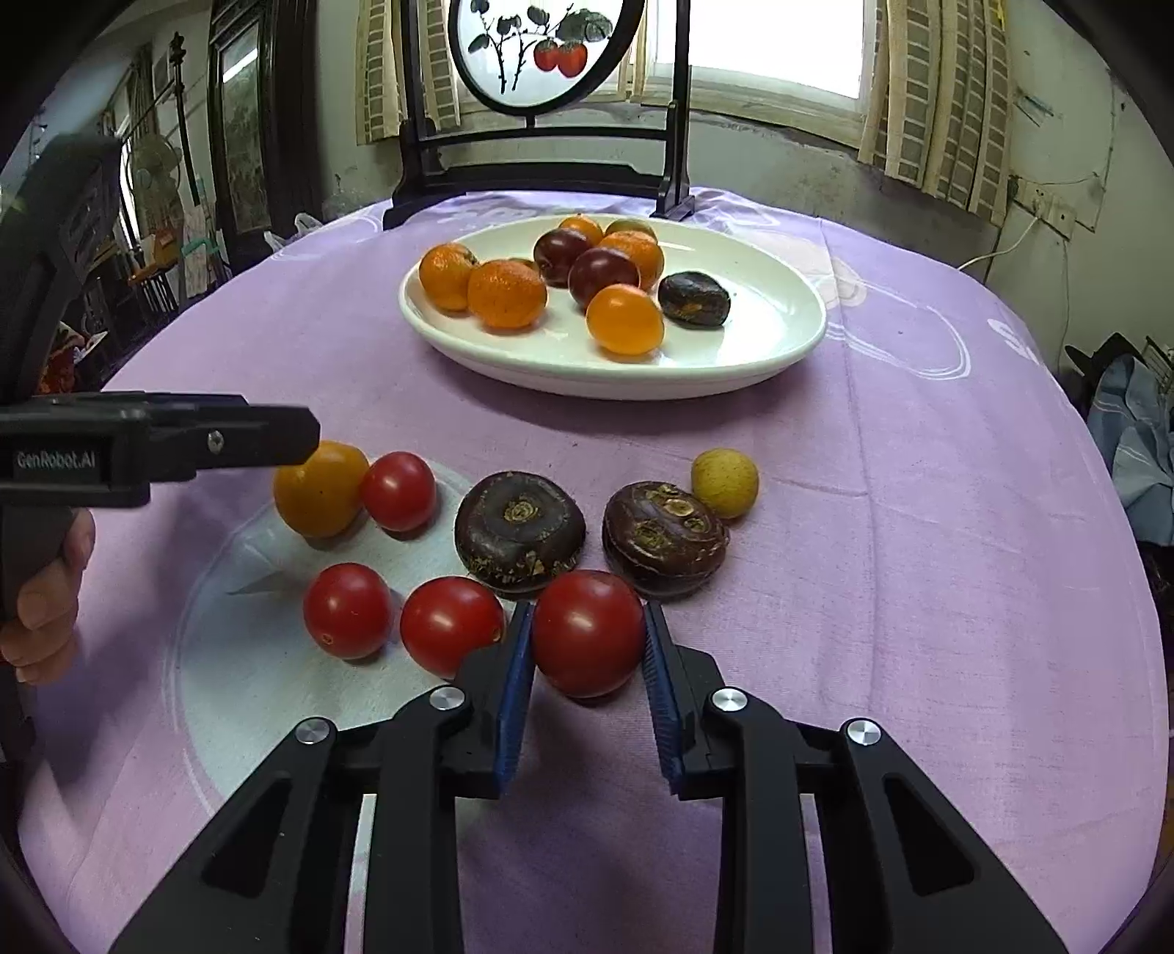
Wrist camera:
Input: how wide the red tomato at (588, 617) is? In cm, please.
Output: about 2.7 centimeters
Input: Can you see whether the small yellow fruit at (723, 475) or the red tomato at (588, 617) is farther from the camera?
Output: the small yellow fruit
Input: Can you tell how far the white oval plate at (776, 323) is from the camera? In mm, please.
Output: about 247 millimeters
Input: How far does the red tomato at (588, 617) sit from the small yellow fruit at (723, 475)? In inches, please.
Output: about 3.1 inches
